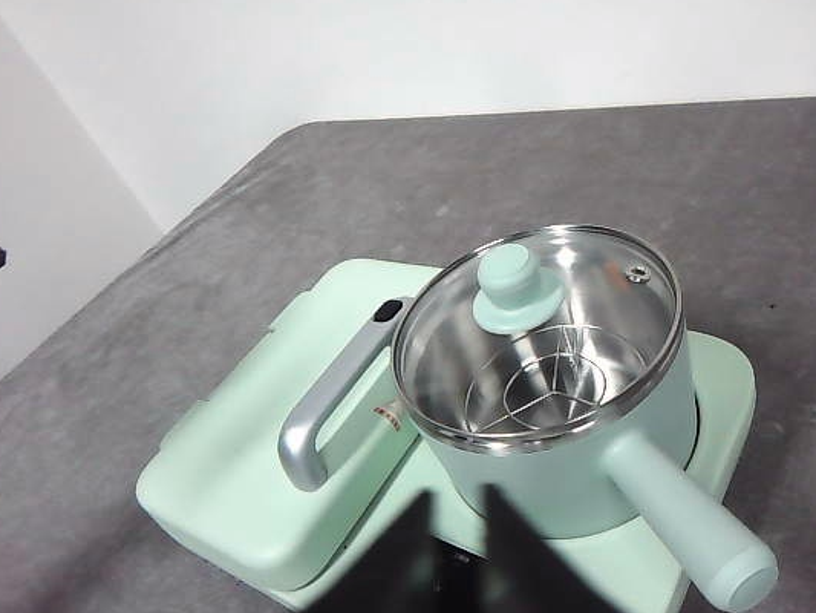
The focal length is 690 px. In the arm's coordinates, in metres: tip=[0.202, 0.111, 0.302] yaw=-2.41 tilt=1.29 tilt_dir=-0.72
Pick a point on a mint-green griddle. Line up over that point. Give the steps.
Mint-green griddle: at (216, 488)
Spot straight below the gripper: below the picture
Offset right in the picture ≈ -0.229 m
Offset up in the picture ≈ 0.207 m
Picture right, in the arm's axes = (cos(yaw), sin(yaw)) = (cos(-2.41), sin(-2.41)) = (-0.744, -0.668)
Picture up, in the arm's axes = (-sin(yaw), cos(yaw)) = (0.668, -0.744)
Move = offset right × picture right + offset up × picture up = -0.229 × (-0.744, -0.668) + 0.207 × (0.668, -0.744) = (0.309, -0.001) m
New position = tip + move = (0.202, 0.111) + (0.309, -0.001) = (0.511, 0.110) m
Length of the move = √(0.309² + (-0.001)²) = 0.309 m
Lined up to begin with (within 0.02 m)? 0.309 ≥ 0.02, so no
